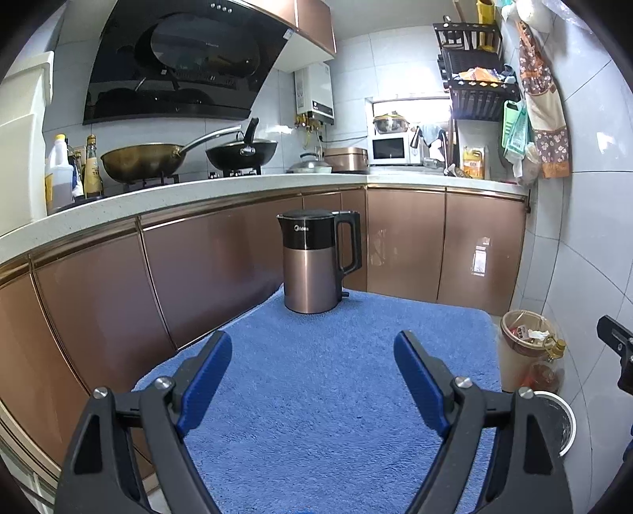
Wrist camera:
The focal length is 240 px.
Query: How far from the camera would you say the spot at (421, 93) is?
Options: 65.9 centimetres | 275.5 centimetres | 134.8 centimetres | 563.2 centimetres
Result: 134.8 centimetres
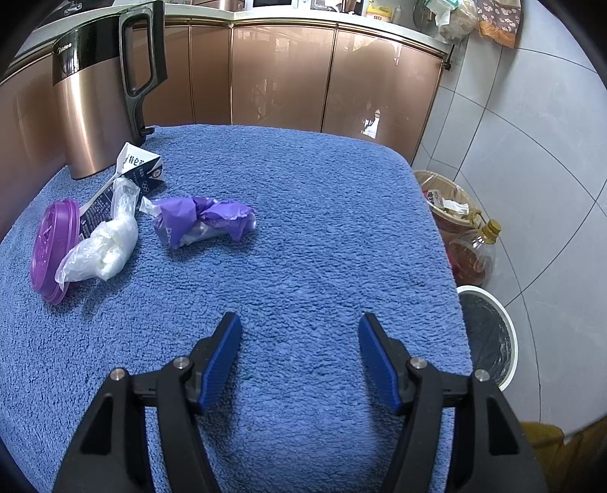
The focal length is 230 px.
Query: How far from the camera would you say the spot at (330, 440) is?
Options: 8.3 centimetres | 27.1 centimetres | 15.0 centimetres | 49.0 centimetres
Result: 8.3 centimetres
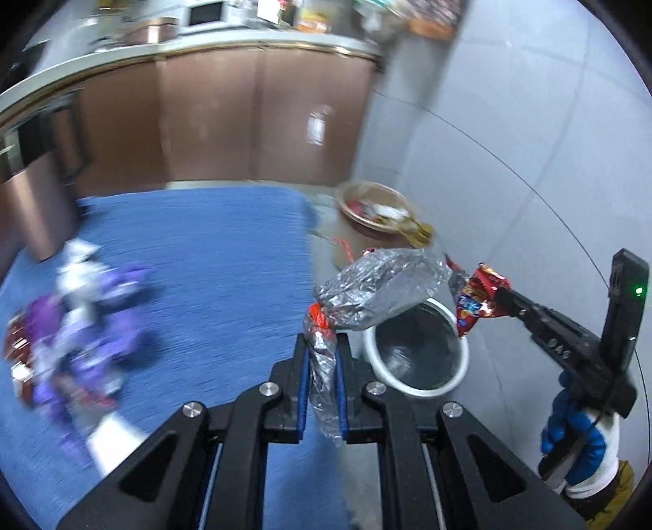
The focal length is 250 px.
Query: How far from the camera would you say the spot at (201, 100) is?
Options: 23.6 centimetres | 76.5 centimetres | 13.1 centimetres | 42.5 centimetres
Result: 76.5 centimetres
